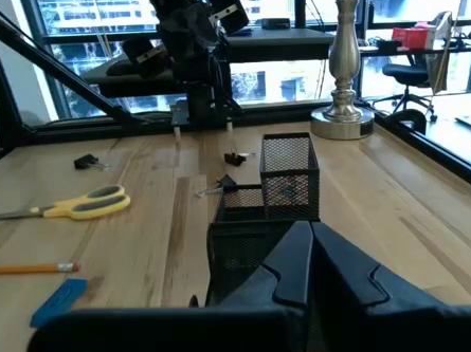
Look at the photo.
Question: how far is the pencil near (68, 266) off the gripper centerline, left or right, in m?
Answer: 0.223 m left, more or less.

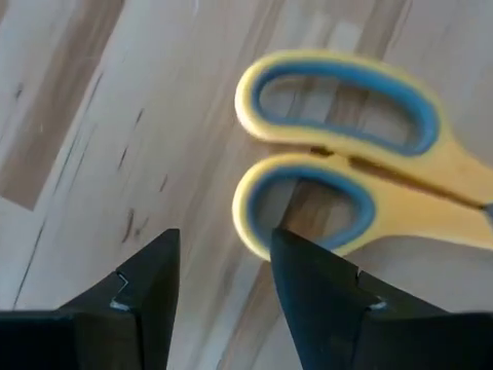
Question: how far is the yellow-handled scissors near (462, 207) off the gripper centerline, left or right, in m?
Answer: 0.079 m right, more or less.

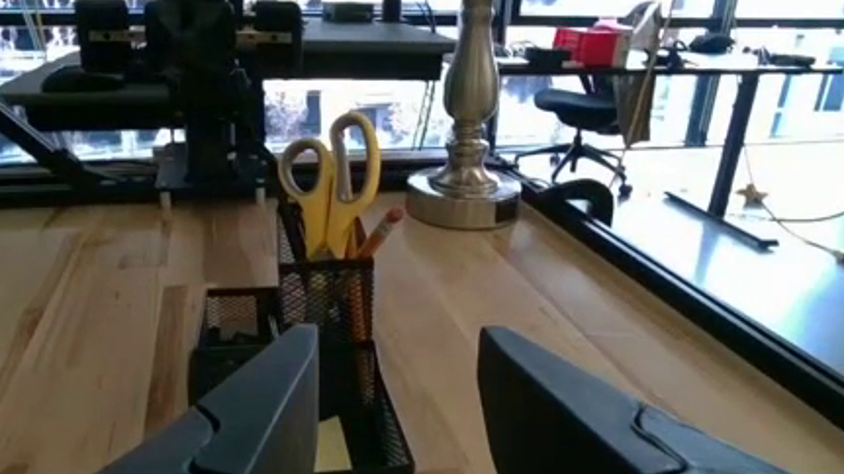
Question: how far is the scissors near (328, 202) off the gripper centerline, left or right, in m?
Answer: 0.024 m left, more or less.

